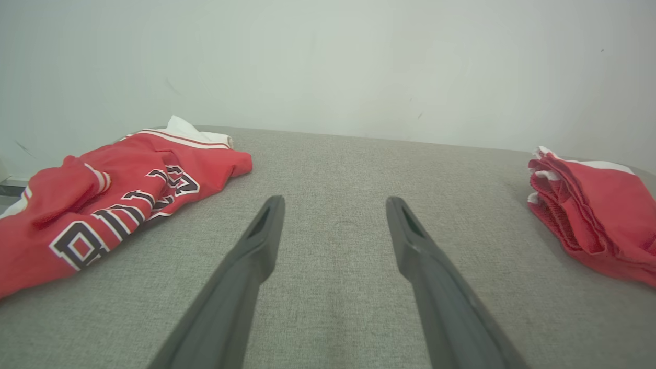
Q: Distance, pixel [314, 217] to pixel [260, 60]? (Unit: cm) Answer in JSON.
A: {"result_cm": 44.0}
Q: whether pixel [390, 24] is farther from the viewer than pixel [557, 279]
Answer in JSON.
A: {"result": true}
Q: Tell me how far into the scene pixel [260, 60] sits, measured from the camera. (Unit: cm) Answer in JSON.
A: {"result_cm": 53.9}
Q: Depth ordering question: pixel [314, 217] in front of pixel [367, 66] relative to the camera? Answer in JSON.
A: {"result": true}
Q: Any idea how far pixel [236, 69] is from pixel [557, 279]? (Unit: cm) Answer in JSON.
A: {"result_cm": 62.4}
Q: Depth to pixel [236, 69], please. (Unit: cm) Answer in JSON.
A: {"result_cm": 54.7}
